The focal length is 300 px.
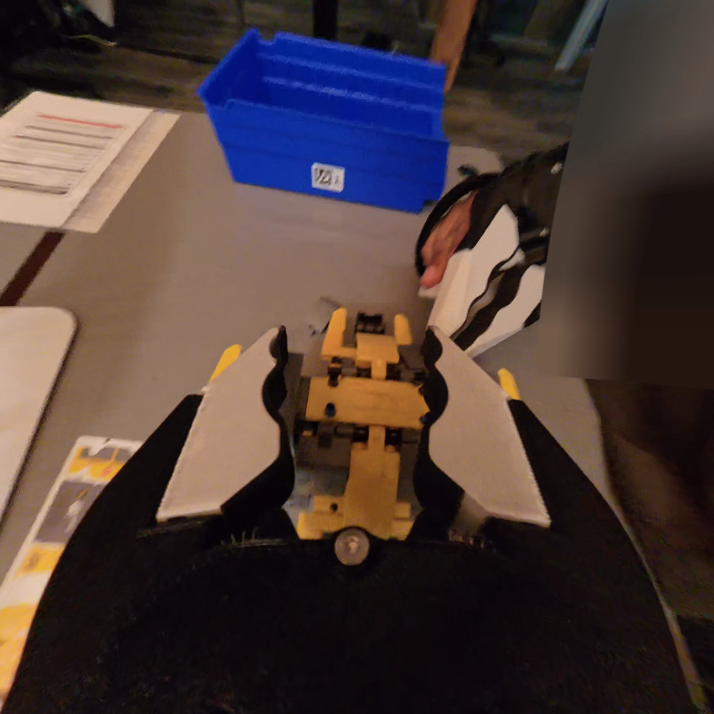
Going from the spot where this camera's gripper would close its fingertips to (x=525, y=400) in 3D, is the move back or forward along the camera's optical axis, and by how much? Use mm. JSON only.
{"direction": "forward", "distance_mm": 151}

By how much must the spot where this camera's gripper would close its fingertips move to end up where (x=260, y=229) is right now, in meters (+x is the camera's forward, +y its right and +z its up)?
(0.227, -0.123, 0.148)

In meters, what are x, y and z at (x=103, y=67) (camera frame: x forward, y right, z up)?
(1.929, -1.632, 1.864)

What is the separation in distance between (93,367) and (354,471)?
0.276 metres

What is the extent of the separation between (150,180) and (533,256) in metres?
0.473

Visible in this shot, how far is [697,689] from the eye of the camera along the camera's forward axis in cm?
20.7

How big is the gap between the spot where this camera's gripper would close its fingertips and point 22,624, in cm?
28.4

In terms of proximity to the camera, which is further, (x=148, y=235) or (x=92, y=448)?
(x=148, y=235)

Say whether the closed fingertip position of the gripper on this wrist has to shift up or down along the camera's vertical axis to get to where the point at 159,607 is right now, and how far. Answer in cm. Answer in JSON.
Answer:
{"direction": "down", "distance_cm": 5.2}

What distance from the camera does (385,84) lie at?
454 millimetres

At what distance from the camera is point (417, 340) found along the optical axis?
323 millimetres

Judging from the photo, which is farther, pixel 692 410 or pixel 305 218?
pixel 305 218

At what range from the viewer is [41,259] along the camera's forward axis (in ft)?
1.056

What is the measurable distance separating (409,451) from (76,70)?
10.069 feet

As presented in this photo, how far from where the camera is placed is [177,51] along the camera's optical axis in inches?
84.33

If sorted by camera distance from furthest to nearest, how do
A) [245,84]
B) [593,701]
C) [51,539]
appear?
[245,84] → [51,539] → [593,701]

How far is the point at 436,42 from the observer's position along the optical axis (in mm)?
2068

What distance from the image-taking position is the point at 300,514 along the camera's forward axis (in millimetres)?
168

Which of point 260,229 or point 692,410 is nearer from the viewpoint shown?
point 692,410

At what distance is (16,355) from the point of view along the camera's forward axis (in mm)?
266

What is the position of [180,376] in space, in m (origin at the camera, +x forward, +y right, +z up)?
(0.278, -0.163, -0.018)

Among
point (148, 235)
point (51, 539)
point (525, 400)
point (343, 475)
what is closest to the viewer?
point (343, 475)

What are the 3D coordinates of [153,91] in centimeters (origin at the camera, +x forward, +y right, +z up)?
(185.6, -125.9, 164.4)

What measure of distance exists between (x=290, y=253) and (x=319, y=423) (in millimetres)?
275

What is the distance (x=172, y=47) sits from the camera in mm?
2173

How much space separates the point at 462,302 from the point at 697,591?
0.879 ft
